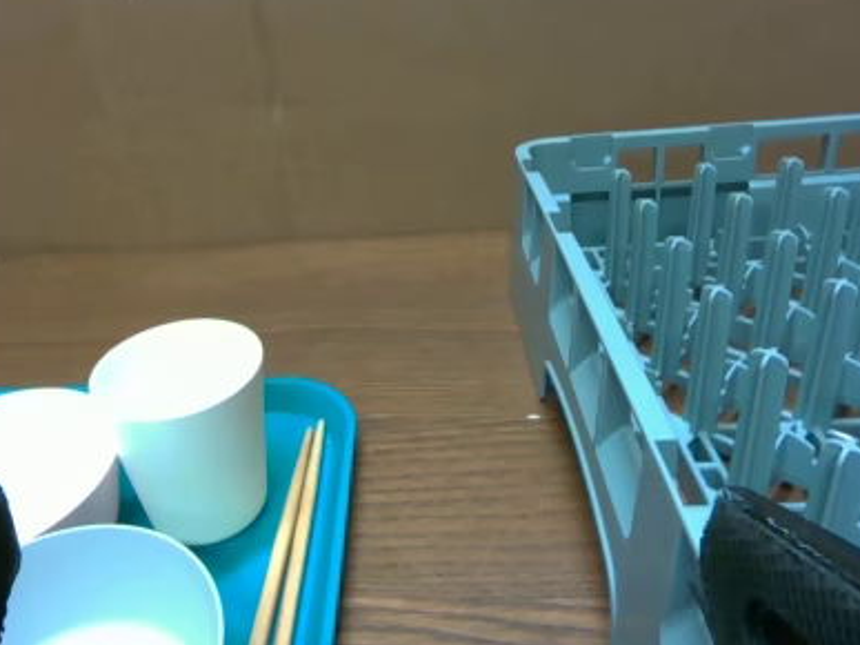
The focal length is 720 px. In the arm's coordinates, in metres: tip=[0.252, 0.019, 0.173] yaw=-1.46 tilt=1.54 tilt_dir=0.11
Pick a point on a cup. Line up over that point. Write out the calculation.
Cup: pixel (185, 428)
Spot straight below the gripper: below the picture
Gap right in the picture ≈ -0.079 m
Gap up in the picture ≈ 0.157 m
Picture right, in the arm's axes = (cos(yaw), sin(yaw)) = (cos(-1.46), sin(-1.46)) = (0.111, -0.994)
Picture up, in the arm's axes = (-sin(yaw), cos(yaw)) = (0.994, 0.111)
Move = gap right × picture right + gap up × picture up = -0.079 × (0.111, -0.994) + 0.157 × (0.994, 0.111) = (0.147, 0.096) m
New position = tip + move = (0.252, 0.019) + (0.147, 0.096) = (0.399, 0.115) m
Distance to move = √(0.147² + 0.096²) = 0.176 m
Already lined up (within 0.02 m)? 0.176 ≥ 0.02, so no
